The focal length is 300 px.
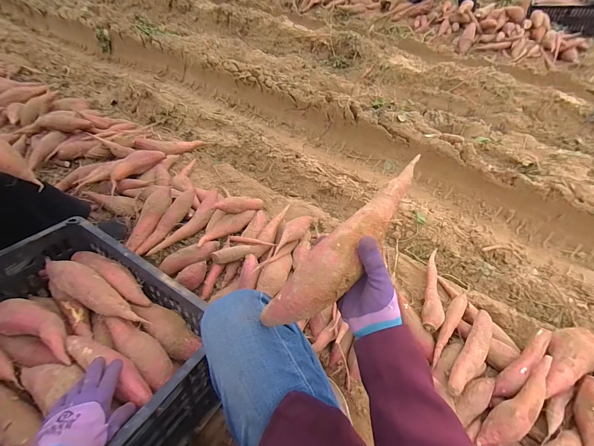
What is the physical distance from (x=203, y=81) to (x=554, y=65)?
7.397 feet

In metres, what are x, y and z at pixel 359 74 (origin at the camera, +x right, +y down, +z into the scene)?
(0.392, -0.929, 1.872)

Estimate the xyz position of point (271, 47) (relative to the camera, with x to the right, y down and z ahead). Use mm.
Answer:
(-180, -1239, 2107)

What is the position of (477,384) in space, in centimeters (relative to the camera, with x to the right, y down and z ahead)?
(39.1, 35.1, 64.7)

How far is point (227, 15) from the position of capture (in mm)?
2187

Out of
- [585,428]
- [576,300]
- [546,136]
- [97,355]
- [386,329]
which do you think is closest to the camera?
[386,329]

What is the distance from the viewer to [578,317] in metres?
0.852

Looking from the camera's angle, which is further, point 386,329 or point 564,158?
point 564,158

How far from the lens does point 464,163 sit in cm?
113.8

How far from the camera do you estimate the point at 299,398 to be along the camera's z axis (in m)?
0.373

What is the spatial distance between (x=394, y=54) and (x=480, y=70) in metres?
0.499

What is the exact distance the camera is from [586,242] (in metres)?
1.030

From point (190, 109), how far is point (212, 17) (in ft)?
4.538

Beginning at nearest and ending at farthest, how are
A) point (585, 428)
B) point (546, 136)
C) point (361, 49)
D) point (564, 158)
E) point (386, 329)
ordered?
point (386, 329) → point (585, 428) → point (564, 158) → point (546, 136) → point (361, 49)

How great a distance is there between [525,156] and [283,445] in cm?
131.0

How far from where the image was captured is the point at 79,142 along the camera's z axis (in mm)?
1183

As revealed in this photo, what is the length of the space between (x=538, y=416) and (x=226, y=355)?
0.676 metres

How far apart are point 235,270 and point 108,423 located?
450 mm

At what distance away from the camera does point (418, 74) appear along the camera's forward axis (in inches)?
67.96

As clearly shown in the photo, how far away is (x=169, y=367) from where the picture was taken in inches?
21.45

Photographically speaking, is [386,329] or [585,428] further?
[585,428]

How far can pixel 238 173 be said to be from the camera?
3.858 feet

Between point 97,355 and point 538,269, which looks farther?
point 538,269
